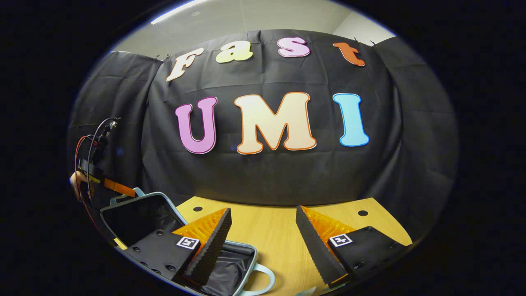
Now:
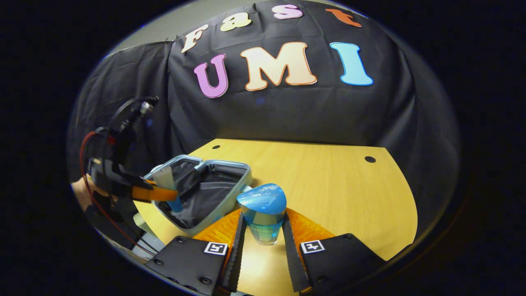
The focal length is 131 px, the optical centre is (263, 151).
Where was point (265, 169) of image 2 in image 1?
[266, 240]
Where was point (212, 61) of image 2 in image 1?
[199, 104]
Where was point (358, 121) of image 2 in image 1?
[351, 181]
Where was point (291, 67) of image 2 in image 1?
[291, 127]
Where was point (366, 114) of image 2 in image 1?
[359, 173]
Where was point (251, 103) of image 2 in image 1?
[241, 167]
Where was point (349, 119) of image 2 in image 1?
[343, 181]
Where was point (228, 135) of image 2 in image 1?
[209, 195]
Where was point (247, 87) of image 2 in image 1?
[239, 149]
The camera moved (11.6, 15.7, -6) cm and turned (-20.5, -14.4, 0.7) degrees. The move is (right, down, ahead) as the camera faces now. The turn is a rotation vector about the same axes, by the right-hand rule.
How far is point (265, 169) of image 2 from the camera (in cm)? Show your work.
In image 1: (266, 240)
Lens distortion: too large to triangulate
Depth by eye ≈ 53.4 cm
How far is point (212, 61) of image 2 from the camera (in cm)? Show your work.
In image 1: (199, 104)
Lens distortion: too large to triangulate
Depth by eye ≈ 57.5 cm
